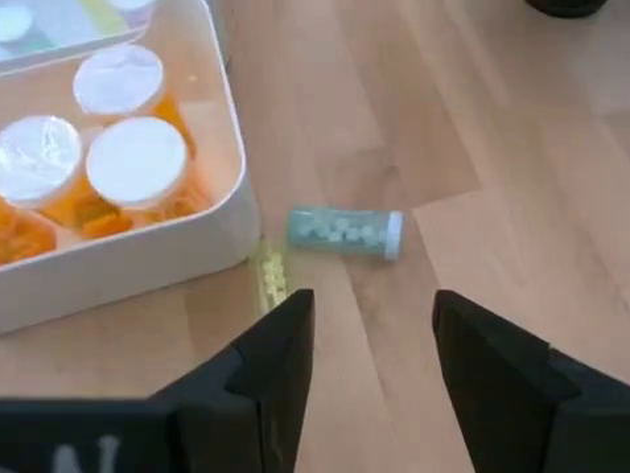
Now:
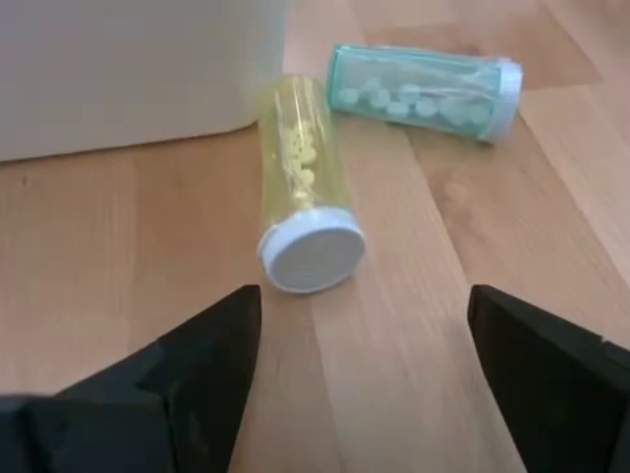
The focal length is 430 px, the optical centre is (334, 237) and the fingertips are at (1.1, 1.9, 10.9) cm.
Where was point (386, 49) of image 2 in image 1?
[319, 209]
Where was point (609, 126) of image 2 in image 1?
[477, 228]
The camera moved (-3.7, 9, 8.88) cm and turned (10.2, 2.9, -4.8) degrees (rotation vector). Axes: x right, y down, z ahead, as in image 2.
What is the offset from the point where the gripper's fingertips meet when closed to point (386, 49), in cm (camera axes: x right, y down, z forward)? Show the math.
Same point in image 1: (319, 209)
Lens distortion: small
Corrected for the turn = (319, 209) rotated by (-10.2, -2.9, 4.8) degrees = (296, 284)
Parallax in y = 284 - 49 = 235 px
Pixels from centre = 284 - 237 = 47 px
Depth = (focal length × move down - pixels from centre × move ahead) / parallax = (430 × 9 - 47 × 8.88) / 235 = (3870 - 417.36) / 235 = 3452.64 / 235 = 14.7 cm
Right of the camera = (x - centre x) × depth / focal length = (386 - 334) × 14.7 / 430 = 1.8 cm
Down from the camera = (y - centre y) × depth / focal length = (49 - 237) × 14.7 / 430 = -6.4 cm
From the fingertips = (right, down, depth) - fingertips = (1.8, -6.4, 14.7) - (1.1, 1.9, 10.9) = (0.7, -8.3, 3.8) cm
If I closed now, would that point be between the fingertips? no
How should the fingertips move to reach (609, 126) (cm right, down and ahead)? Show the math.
Same point in image 1: (477, 228)
Lens distortion: small
Corrected for the turn = (477, 228) rotated by (-10.2, -2.9, 4.8) degrees = (452, 316)
Parallax in y = 316 - 126 = 190 px
Pixels from centre = 316 - 237 = 79 px
Depth = (focal length × move down - pixels from centre × move ahead) / parallax = (430 × 9 - 79 × 8.88) / 190 = (3870 - 701.52) / 190 = 3168.48 / 190 = 16.7 cm
Right of the camera = (x - centre x) × depth / focal length = (609 - 334) × 16.7 / 430 = 10.7 cm
Down from the camera = (y - centre y) × depth / focal length = (126 - 237) × 16.7 / 430 = -4.3 cm
From the fingertips = (right, down, depth) - fingertips = (10.7, -4.3, 16.7) - (1.1, 1.9, 10.9) = (9.6, -6.2, 5.8) cm
If I closed now, would that point be between the fingertips? no
